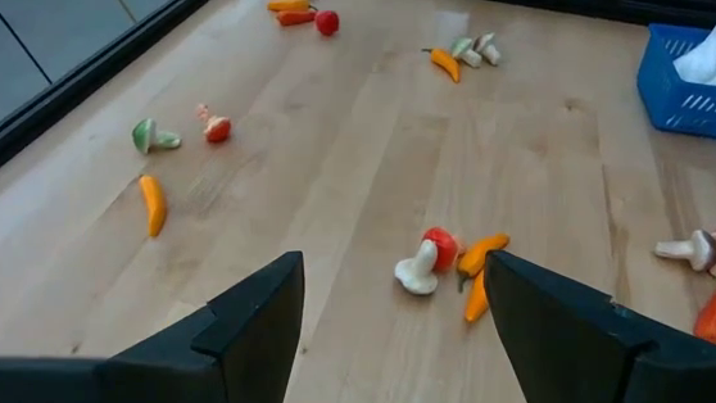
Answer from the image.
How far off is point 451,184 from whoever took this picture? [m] 0.347 m
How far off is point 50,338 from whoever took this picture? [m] 0.250 m
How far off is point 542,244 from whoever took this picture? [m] 0.310 m
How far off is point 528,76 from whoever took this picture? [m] 0.459 m
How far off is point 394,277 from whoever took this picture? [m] 0.288 m
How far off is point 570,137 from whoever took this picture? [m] 0.391 m
